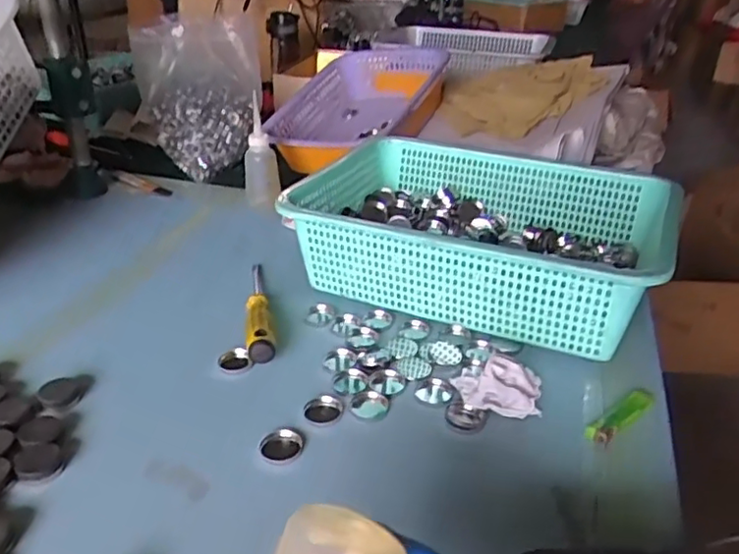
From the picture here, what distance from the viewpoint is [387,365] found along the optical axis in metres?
0.619

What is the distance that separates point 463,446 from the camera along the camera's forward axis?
0.538 metres

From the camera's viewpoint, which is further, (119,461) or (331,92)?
(331,92)

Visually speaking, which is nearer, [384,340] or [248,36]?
[384,340]

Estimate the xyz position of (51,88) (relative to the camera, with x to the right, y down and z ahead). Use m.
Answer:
(-0.487, -0.288, 0.962)

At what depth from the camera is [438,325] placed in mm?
683

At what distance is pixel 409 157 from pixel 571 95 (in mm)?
376

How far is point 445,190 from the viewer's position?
2.794ft

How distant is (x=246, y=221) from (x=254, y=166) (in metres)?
0.087

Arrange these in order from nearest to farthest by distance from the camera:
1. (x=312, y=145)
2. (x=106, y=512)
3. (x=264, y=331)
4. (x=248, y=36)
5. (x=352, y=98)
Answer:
(x=106, y=512) < (x=264, y=331) < (x=312, y=145) < (x=248, y=36) < (x=352, y=98)

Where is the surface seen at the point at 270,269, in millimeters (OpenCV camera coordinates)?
(-124, -9, 790)

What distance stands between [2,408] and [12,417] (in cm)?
2.3

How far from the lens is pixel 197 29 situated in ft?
3.578

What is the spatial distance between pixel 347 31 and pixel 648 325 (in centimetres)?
210.7

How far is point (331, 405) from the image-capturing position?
0.570 metres

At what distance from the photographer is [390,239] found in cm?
63.4

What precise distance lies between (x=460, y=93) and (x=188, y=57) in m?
0.498

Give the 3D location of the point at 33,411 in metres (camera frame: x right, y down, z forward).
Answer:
(-0.293, 0.117, 0.548)

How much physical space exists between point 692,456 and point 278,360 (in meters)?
1.922

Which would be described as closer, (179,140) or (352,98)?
(179,140)

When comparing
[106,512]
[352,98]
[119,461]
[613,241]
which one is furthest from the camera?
[352,98]

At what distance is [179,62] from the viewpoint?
3.684 feet

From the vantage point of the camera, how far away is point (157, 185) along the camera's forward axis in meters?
1.057
